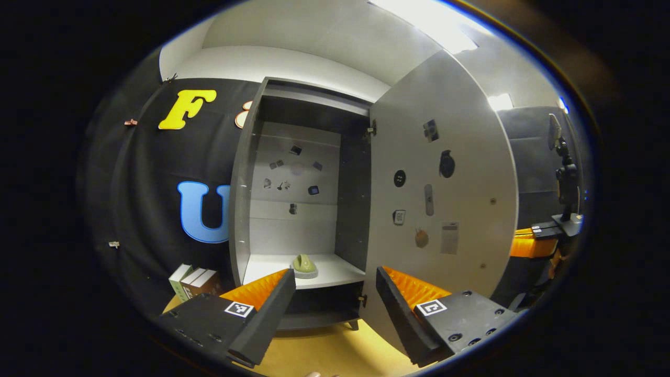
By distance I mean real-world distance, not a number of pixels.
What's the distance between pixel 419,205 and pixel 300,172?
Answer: approx 50.2 centimeters
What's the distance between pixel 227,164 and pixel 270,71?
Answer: approx 88.9 centimeters
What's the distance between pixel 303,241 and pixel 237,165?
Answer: approx 46.2 centimeters
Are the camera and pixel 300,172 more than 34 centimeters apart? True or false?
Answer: True
